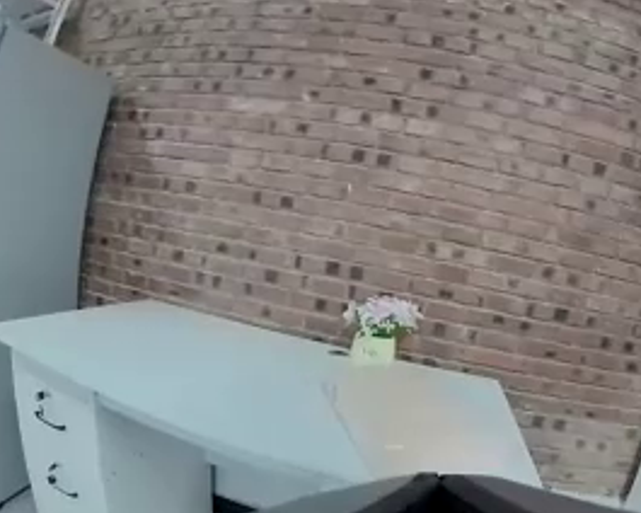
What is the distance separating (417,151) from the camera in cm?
104.6

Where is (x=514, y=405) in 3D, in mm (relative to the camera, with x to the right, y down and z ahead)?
(571, 455, 938)

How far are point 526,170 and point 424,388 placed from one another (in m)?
0.695

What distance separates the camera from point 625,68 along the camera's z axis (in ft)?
2.792

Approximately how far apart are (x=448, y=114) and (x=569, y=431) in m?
1.073

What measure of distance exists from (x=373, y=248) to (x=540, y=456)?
86.0 cm

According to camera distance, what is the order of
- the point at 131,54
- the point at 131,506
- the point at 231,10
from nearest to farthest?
the point at 131,506 < the point at 231,10 < the point at 131,54

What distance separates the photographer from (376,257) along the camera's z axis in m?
1.075

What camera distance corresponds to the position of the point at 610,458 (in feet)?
2.714

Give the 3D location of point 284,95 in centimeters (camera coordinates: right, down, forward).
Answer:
(-13.0, -51.4, 117.6)

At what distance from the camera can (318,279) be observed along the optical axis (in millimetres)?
1127

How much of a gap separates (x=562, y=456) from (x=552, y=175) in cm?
90.8

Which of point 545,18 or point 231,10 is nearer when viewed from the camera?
point 545,18

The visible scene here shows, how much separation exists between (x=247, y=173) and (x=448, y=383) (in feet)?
2.895

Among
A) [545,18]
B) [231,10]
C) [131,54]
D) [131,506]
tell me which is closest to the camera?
[131,506]

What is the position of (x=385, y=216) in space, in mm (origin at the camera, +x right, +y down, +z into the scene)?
(188, -120, 1069)

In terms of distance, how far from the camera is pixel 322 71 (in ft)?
3.741

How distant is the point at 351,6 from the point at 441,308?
1028 mm

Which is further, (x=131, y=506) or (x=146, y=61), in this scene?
(x=146, y=61)

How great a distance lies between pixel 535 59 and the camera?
943 millimetres

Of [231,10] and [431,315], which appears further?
[231,10]

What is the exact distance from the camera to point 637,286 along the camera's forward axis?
2.725 ft

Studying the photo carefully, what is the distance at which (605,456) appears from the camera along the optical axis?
83.3cm
